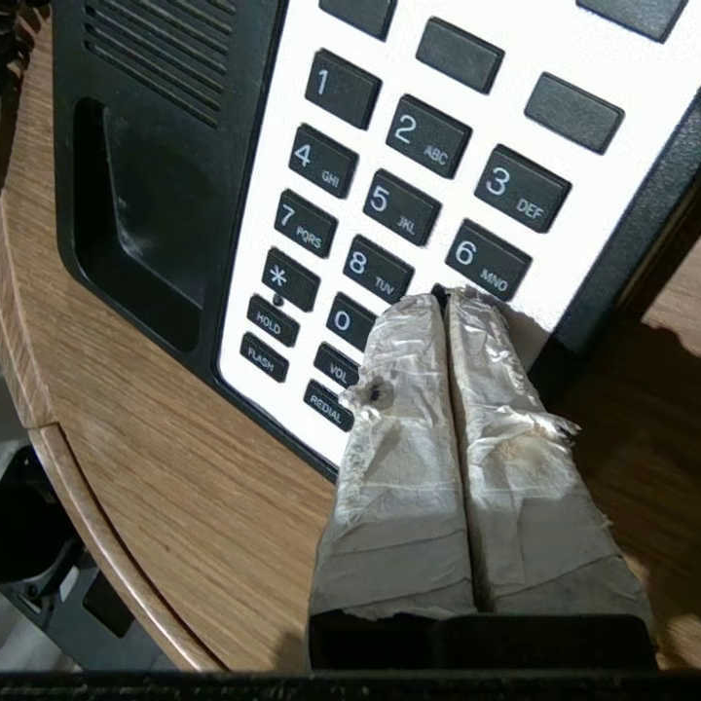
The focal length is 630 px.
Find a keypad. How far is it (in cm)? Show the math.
Pixel: (395, 209)
Endpoints: (369, 190), (433, 226)
Size in pixels = √((433 - 369)² + (226 - 190)²) = 73 px
Actual size ≈ 1.5 cm
Depth = focal length · actual size / size in pixels = 630 · 1.5 / 73 = 12.9 cm
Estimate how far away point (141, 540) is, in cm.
27.9
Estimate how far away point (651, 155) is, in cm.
9.5
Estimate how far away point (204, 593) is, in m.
0.263
